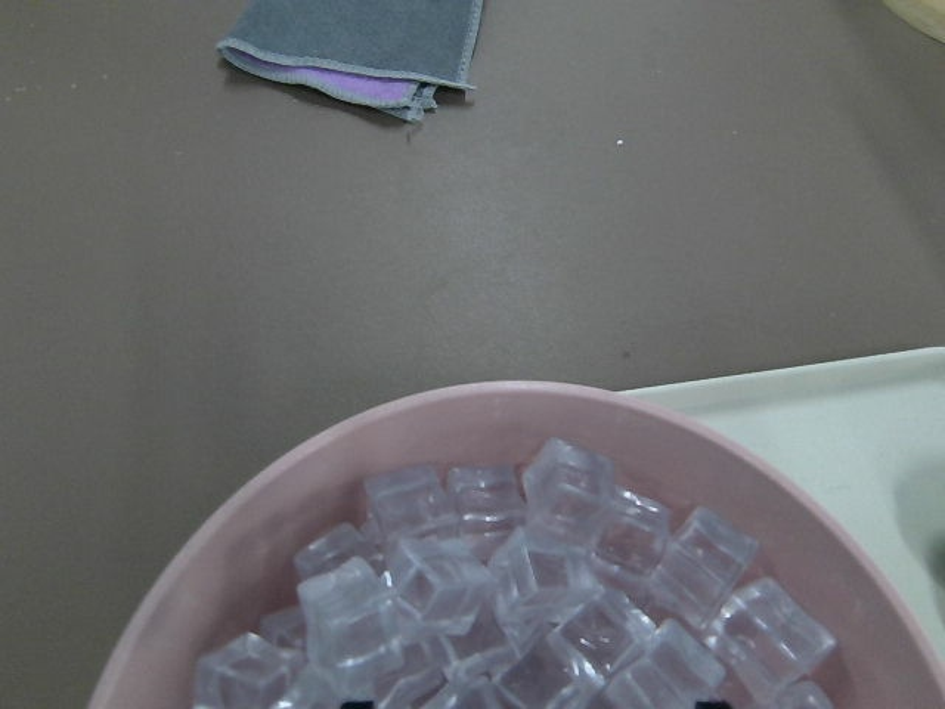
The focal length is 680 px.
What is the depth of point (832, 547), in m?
0.180
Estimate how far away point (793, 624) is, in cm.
18.8
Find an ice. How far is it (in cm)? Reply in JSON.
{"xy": [762, 634], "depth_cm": 19.0}
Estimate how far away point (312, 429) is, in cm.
28.6
